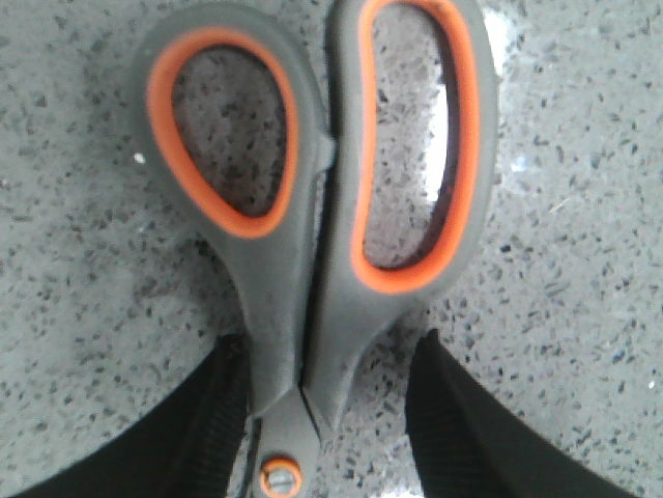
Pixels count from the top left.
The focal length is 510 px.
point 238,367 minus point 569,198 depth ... -2.2cm
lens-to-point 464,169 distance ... 11.3cm
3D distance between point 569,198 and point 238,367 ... 8.4cm
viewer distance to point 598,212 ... 12.2cm
